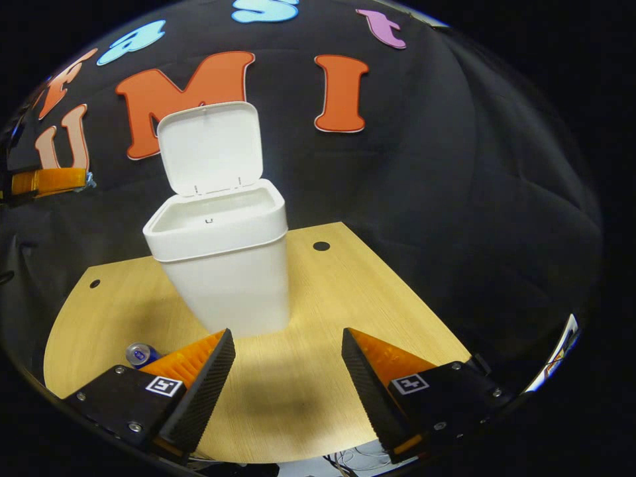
Query: How far do you reckon the point at 300,367 is from the point at 128,164, in m? Leave out the unit.
Result: 0.663
Query: What distance is the point at 296,227 from the camera at, in m? Leave out the unit.
Result: 0.720
Query: How far back from the lens is the point at 230,266, in m? Leave out the unit.
Result: 0.253
Query: how far away is the point at 230,266 from the point at 368,259
Measure in m. Leave out the unit.
Result: 0.420
Query: Depth estimate for the point at 128,164, please. Measure in m. Leave out the unit.
Result: 0.351
